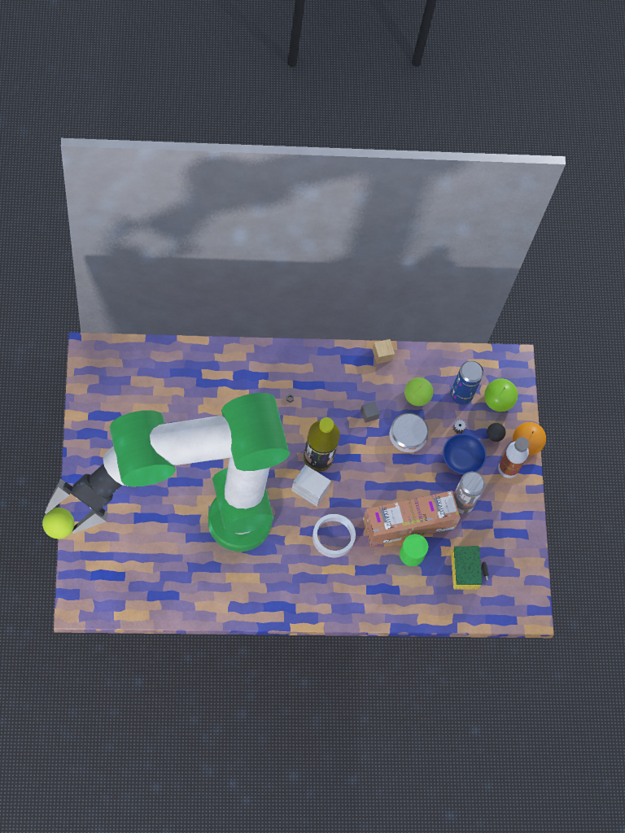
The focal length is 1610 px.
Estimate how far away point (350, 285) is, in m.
4.037
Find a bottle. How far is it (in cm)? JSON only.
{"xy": [321, 444], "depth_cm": 344.8}
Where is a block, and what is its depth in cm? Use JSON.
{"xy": [383, 351], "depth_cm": 366.6}
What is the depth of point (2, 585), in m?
4.178
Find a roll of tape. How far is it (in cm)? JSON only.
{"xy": [342, 521], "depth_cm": 352.5}
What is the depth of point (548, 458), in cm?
444.8
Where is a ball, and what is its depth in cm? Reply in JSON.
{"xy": [496, 432], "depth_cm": 361.0}
